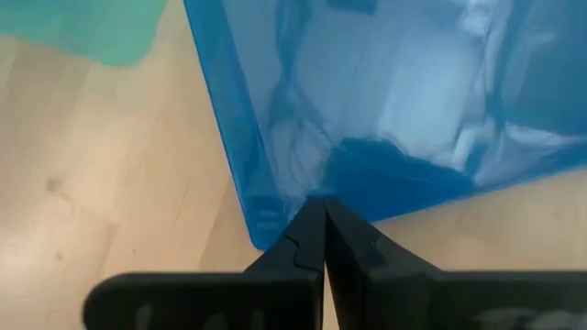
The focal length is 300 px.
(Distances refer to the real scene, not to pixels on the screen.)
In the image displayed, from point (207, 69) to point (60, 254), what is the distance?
11.9 cm

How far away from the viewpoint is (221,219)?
133 mm

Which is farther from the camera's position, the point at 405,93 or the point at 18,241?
the point at 18,241

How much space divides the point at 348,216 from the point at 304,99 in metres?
0.056

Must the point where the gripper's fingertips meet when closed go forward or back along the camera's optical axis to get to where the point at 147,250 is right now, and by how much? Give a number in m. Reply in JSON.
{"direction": "forward", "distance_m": 0.029}

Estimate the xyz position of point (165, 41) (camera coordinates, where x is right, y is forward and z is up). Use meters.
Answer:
(-0.061, 0.143, 0.059)

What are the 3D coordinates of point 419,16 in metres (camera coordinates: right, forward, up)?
(0.049, 0.115, 0.057)

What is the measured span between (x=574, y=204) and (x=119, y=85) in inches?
7.83

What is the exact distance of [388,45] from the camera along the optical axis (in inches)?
4.58

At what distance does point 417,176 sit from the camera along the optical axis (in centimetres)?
11.3

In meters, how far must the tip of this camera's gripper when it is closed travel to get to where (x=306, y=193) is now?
0.014

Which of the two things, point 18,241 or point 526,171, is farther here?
point 18,241

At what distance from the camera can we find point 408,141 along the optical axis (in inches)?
4.46

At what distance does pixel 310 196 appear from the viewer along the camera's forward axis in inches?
4.73

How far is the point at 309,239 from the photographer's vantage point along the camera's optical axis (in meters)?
0.072

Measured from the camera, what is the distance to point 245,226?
130mm

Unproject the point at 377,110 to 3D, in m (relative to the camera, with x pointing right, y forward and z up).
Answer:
(0.033, 0.116, 0.021)

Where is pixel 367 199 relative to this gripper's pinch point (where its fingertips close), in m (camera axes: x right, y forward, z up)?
(0.019, 0.007, 0.004)

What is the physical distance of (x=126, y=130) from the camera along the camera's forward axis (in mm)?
144

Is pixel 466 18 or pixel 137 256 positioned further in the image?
pixel 137 256

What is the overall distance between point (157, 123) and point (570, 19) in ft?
0.562

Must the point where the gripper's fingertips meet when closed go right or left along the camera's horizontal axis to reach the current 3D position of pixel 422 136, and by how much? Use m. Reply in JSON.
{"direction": "right", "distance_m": 0.039}

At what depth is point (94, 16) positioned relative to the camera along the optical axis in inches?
5.94

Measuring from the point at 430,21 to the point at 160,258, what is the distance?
0.153 metres

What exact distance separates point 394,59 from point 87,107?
0.148 metres
